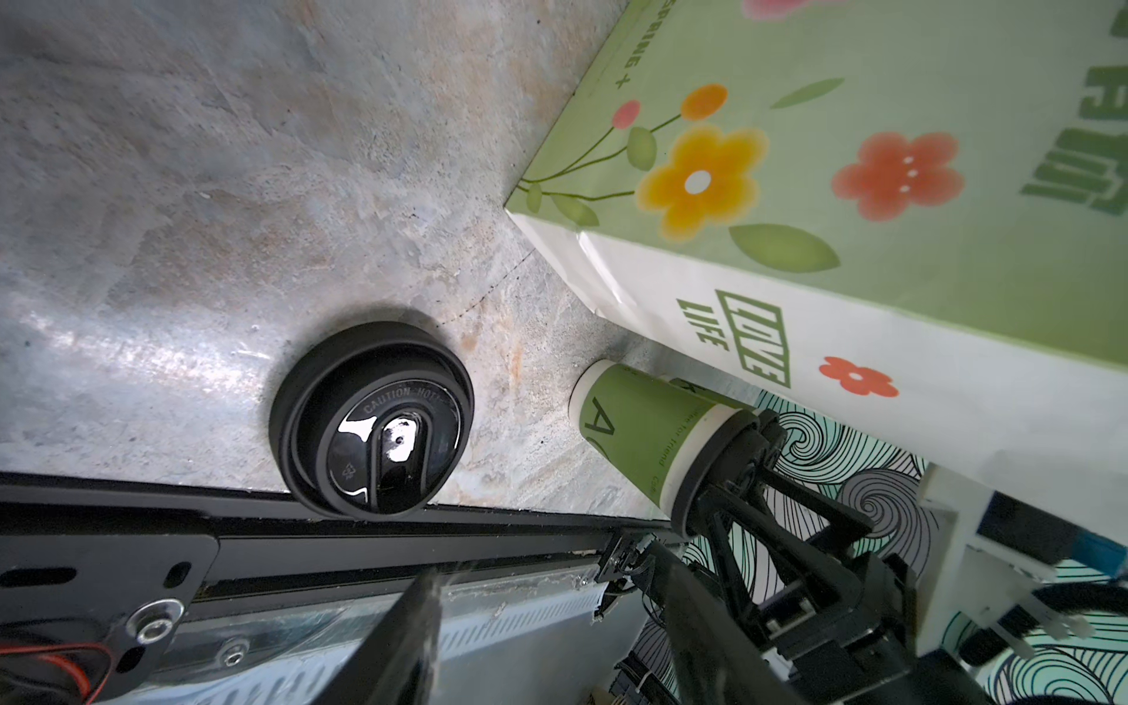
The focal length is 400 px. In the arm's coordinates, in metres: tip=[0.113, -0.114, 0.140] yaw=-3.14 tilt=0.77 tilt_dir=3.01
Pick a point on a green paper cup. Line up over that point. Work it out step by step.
Green paper cup: pixel (655, 427)
Where the gripper would land: (373, 384)
Error right in the picture ≈ 0.144 m
Error up in the picture ≈ -0.077 m
Picture right, in the arm's axes = (cos(yaw), sin(yaw)) = (cos(-3.14), sin(-3.14)) = (-1.000, -0.002)
Picture up, in the arm's axes = (-sin(yaw), cos(yaw)) = (0.002, -1.000)
Move = error right × picture right + error up × picture up = 0.144 × (-1.000, -0.002) + (-0.077) × (0.002, -1.000) = (-0.144, 0.077) m
New position = tip + move = (0.113, -0.114) + (-0.144, 0.077) = (-0.031, -0.037) m
Distance to move = √((-0.144)² + 0.077²) = 0.163 m
Lined up to begin with (within 0.02 m)? 0.163 ≥ 0.02, so no
